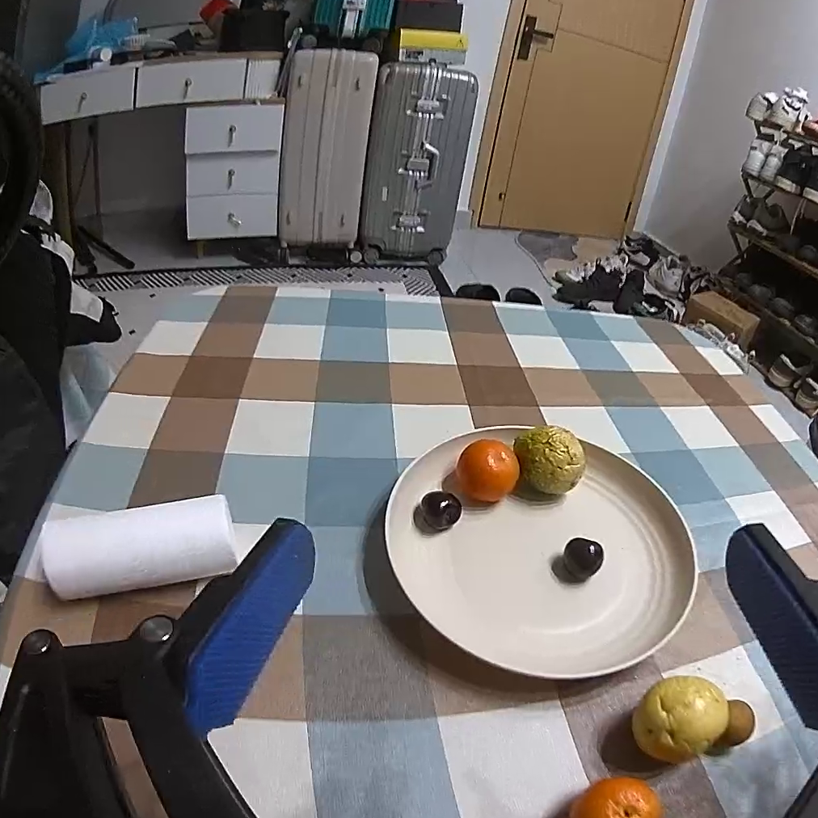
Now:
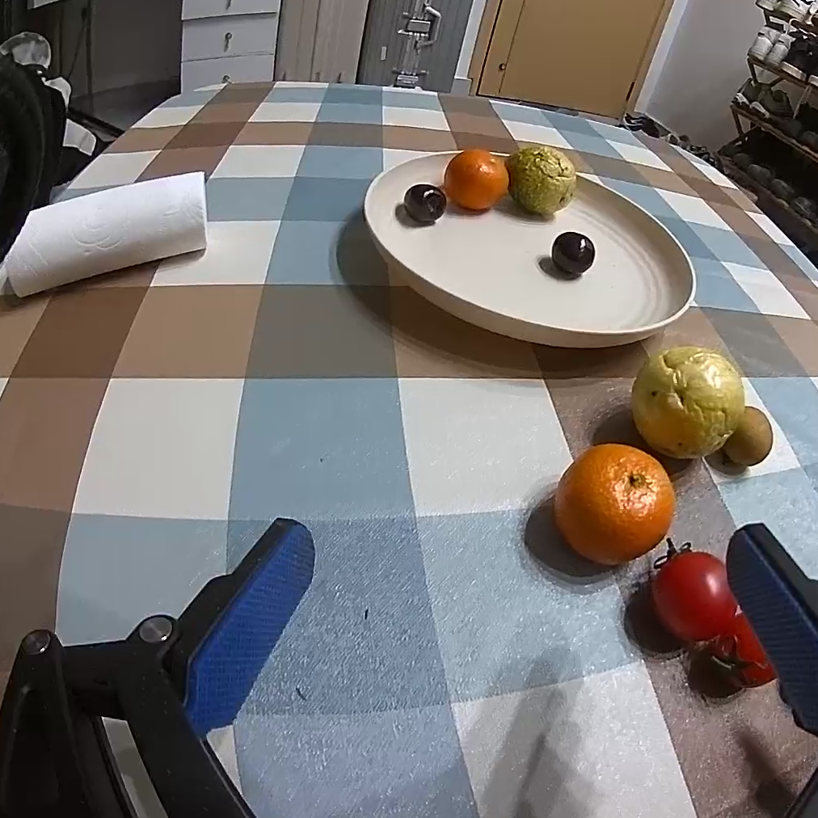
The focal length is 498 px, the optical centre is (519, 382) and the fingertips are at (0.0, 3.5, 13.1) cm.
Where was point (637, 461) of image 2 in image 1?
[632, 794]
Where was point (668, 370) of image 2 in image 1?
[663, 713]
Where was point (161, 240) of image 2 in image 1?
[193, 571]
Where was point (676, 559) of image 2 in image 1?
out of view
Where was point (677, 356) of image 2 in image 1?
[671, 698]
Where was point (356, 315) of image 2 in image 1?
[391, 653]
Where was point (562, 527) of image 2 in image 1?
out of view
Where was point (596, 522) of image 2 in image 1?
out of view
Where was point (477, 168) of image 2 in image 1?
[488, 465]
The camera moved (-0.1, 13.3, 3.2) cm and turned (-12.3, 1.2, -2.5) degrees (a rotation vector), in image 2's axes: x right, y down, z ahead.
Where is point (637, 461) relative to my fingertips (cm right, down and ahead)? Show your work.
Same point in image 1: (632, 794)
Lens distortion: too large to triangulate
Depth by eye ~ 18.2 cm
Right of the camera ~ 4.5 cm
Down from the camera ~ 3.0 cm
From the fingertips = (right, down, depth) - fingertips = (4.5, 3.0, 18.2) - (0.0, 3.5, 13.1) = (4.5, -0.5, 5.1) cm
Between the fingers? no
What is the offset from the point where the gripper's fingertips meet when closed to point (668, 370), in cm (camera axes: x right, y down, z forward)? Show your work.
Same point in image 1: (663, 713)
Lens distortion: too large to triangulate
Depth by eye ~ 21.0 cm
Right of the camera ~ 6.5 cm
Down from the camera ~ -0.5 cm
From the fingertips = (right, down, depth) - fingertips = (6.5, -0.5, 21.0) - (0.0, 3.5, 13.1) = (6.5, -4.0, 7.9) cm
Between the fingers? no
